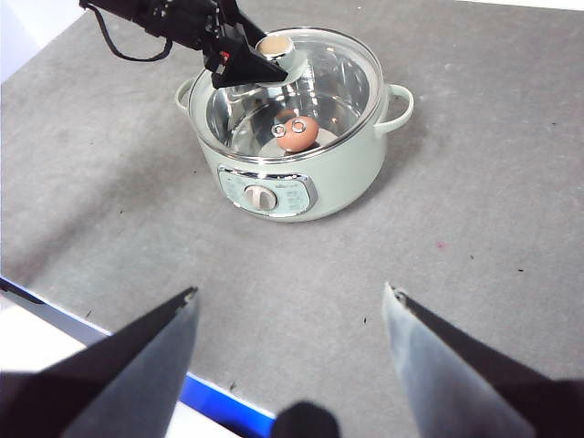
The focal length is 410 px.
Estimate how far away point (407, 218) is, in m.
0.528
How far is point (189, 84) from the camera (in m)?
0.555
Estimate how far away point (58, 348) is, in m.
0.503
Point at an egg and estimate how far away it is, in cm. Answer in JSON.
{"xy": [298, 134], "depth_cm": 53.6}
